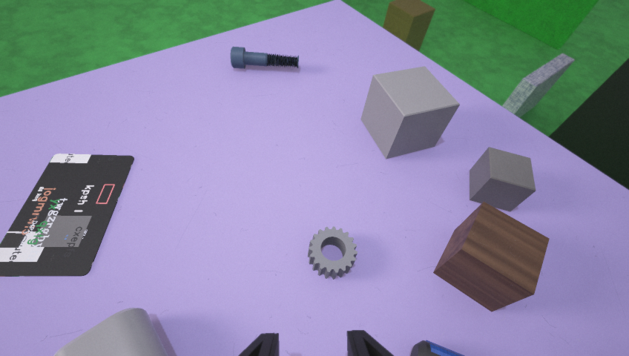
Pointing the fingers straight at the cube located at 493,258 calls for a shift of 9.3 centimetres right and 1.4 centimetres up.
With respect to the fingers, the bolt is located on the left.
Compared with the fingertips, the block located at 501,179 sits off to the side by 12.3 centimetres right.
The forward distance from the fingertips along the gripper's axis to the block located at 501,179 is 10.0 centimetres.
